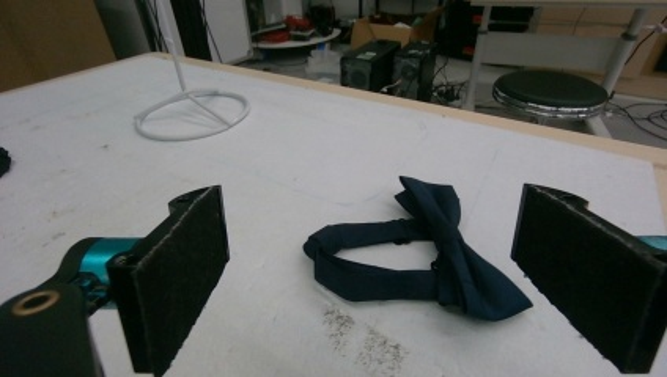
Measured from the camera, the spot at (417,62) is 165.3 cm away.
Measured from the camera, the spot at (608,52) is 147.4 cm away.
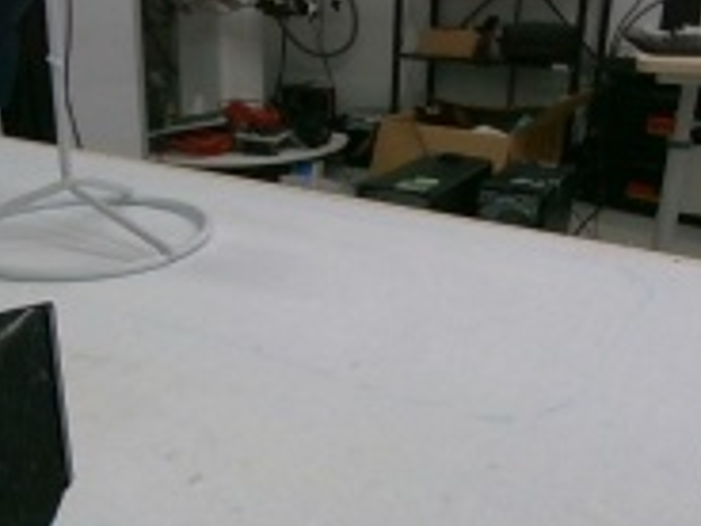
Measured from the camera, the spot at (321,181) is 300.9 cm away.
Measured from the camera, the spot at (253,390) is 27.9 cm away.
